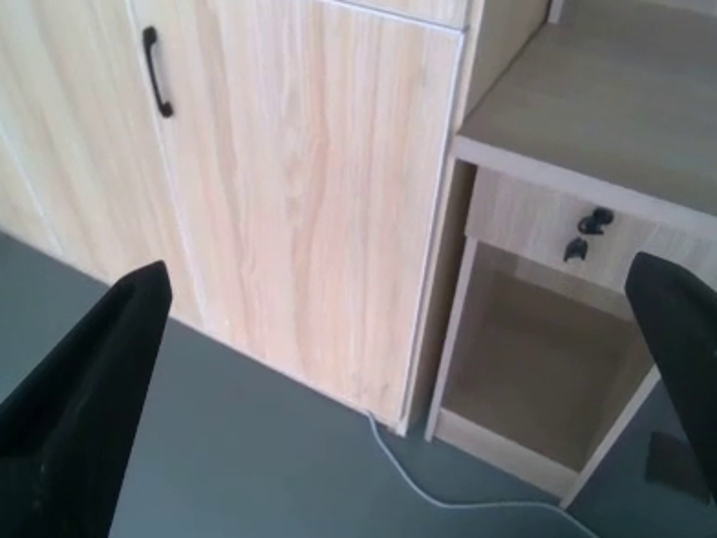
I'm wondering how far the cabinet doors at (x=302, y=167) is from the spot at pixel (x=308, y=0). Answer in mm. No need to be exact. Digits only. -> 211
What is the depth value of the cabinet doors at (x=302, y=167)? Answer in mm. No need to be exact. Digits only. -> 794
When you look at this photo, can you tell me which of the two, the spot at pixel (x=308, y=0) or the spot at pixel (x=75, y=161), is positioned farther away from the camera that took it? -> spot at pixel (x=75, y=161)
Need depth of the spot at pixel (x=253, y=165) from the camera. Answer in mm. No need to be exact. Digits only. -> 835
